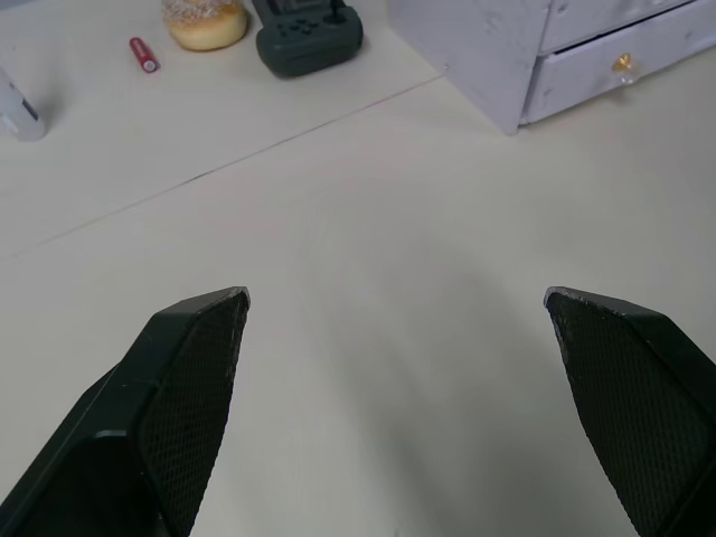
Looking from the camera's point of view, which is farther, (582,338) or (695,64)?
(695,64)

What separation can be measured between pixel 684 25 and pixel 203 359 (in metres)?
0.41

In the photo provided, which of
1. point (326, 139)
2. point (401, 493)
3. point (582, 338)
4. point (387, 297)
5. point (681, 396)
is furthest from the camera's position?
point (326, 139)

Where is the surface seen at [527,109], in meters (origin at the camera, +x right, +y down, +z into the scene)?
(0.119, -0.109, 0.305)

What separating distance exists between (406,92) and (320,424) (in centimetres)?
28.6

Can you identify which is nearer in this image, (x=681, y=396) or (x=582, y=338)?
(x=681, y=396)

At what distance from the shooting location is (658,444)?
6.5cm

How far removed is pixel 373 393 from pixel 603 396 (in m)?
0.16

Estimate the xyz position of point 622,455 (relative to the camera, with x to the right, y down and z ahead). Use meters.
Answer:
(0.045, 0.032, 0.073)

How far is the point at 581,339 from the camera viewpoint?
0.285 feet

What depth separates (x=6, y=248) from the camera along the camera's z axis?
0.31 metres

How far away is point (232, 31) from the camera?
414mm

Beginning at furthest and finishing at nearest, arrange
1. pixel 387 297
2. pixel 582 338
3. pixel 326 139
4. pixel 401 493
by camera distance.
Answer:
pixel 326 139
pixel 387 297
pixel 401 493
pixel 582 338

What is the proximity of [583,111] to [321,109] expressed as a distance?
0.21 metres

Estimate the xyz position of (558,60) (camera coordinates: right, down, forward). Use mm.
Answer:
(128, -130, 276)

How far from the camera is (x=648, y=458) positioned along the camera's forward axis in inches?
2.63

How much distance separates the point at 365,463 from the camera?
0.679 ft

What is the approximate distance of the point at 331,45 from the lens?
37.2cm

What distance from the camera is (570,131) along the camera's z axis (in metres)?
0.33

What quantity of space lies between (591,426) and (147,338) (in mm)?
82

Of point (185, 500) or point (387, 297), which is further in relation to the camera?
point (387, 297)

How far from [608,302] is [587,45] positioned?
268 millimetres

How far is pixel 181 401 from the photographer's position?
6.6 centimetres
